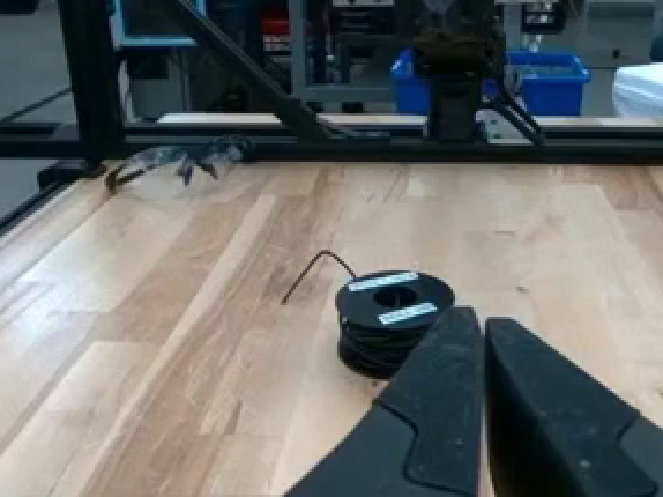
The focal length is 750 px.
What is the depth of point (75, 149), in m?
0.761
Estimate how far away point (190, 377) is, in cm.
40.9
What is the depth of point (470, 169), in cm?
72.7
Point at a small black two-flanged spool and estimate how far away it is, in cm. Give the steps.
Position in the image: (396, 301)
Endpoints: (342, 362), (416, 273)
Apparent span = sqrt((416 - 342)**2 + (362 - 273)**2) = 116 px
Actual span ~ 6.5 cm
Depth = focal length * actual span / apparent span = 750 * 6.5 / 116 = 42.0 cm
